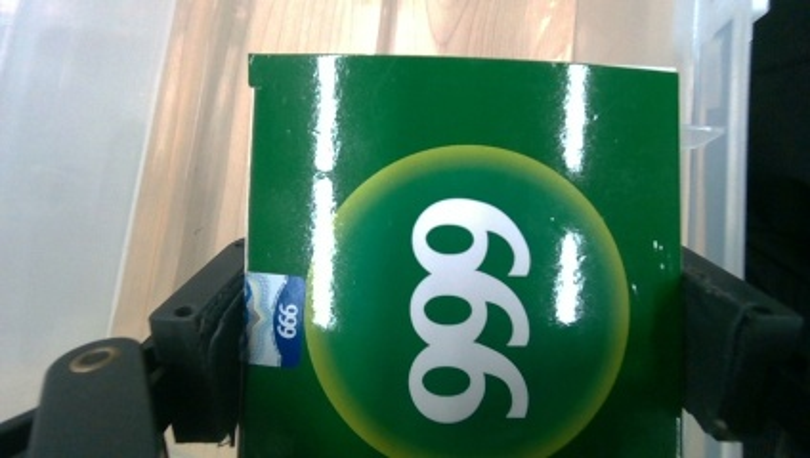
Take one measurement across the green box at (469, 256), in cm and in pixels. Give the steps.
Actual size: about 7.6 cm
Endpoints: (249, 256), (679, 256)
Size in pixels = 679 - 249 = 430 px
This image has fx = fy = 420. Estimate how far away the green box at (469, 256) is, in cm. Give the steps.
Distance = focal length * actual size / size in pixels = 420 * 7.6 / 430 = 7.4 cm
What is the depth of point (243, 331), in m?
0.074
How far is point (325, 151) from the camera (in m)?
0.073
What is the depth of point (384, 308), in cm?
7.2
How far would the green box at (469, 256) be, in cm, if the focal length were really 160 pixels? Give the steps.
Distance = focal length * actual size / size in pixels = 160 * 7.6 / 430 = 2.8 cm
